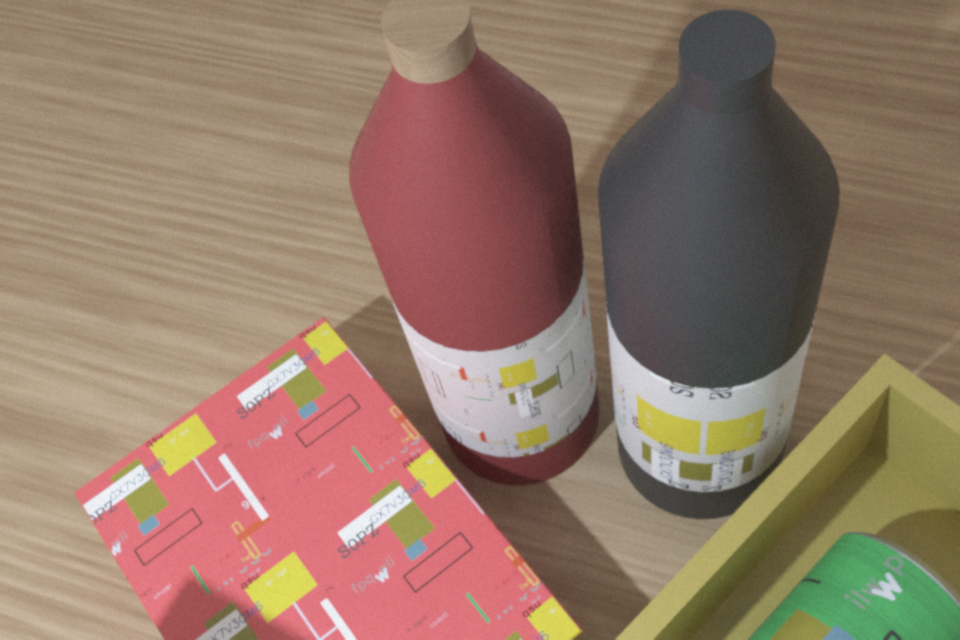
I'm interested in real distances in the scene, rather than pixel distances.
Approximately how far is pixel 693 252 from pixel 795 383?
0.137 meters

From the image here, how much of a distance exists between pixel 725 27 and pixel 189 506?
0.364 m

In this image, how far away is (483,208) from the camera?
437 millimetres

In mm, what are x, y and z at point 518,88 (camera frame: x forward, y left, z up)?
(441, -14, 85)

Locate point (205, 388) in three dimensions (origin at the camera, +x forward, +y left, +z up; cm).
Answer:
(70.3, 16.0, -4.0)

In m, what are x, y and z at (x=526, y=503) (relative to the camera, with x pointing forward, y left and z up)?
(0.642, -0.025, -0.098)

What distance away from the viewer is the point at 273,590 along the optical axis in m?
0.574

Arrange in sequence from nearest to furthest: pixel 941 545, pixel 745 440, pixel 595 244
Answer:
pixel 745 440
pixel 941 545
pixel 595 244

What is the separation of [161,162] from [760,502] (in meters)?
0.455

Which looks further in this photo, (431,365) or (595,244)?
(595,244)

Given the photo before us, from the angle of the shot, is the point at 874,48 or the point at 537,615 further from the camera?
the point at 874,48

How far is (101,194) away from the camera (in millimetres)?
785

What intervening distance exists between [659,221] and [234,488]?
0.941 feet

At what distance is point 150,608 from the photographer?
0.578 m

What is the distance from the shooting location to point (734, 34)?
1.245 ft

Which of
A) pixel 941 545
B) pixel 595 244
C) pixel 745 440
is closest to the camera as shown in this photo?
pixel 745 440

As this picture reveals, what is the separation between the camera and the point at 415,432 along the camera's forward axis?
0.605 meters

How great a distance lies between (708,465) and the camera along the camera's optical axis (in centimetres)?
56.2

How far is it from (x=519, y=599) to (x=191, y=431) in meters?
0.193

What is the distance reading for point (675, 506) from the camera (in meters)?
0.617

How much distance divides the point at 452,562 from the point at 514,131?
0.229m

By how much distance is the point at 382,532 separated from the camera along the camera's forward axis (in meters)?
0.581
